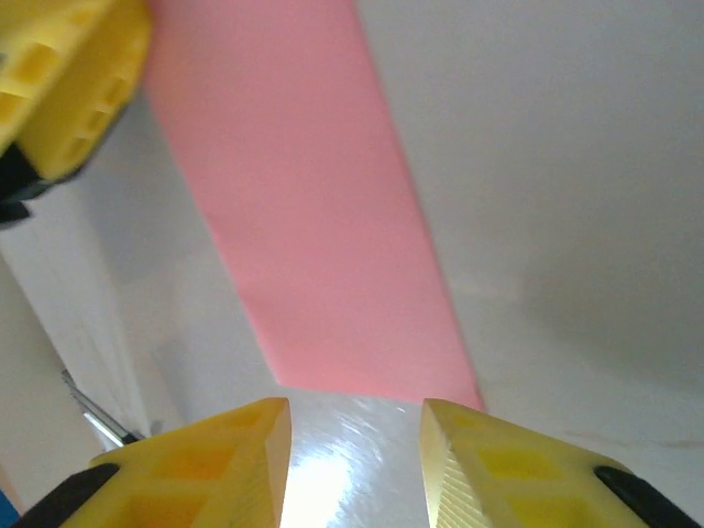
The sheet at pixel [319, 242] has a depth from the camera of 14 cm.
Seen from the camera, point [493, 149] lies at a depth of 9 cm.
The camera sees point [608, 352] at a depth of 9 cm.
